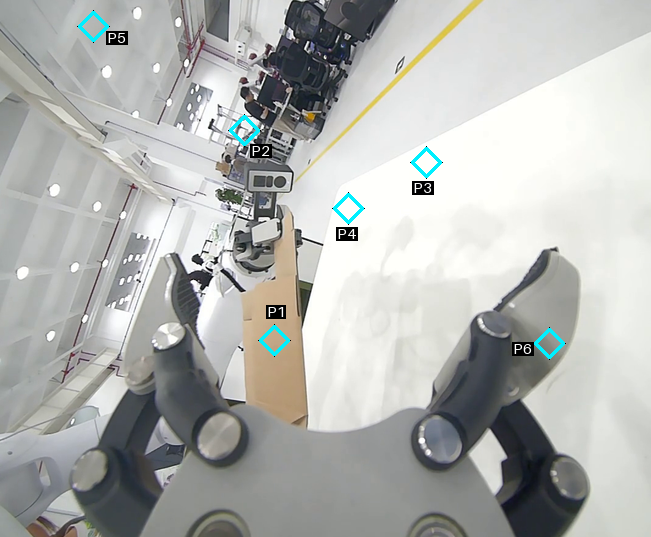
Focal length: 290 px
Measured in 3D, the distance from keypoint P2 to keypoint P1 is 6431 mm.
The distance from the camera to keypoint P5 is 3847 mm.
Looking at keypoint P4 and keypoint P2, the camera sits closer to keypoint P4.
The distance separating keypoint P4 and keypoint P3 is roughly 314 mm.
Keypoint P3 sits 456 mm from the camera.
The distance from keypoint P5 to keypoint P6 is 6386 mm.
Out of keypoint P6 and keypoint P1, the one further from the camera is keypoint P1.
